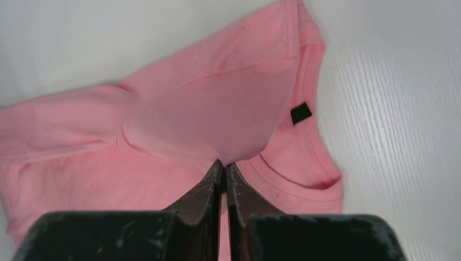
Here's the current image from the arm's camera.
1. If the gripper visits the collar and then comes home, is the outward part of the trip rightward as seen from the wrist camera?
Yes.
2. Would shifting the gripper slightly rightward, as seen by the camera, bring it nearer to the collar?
Yes.
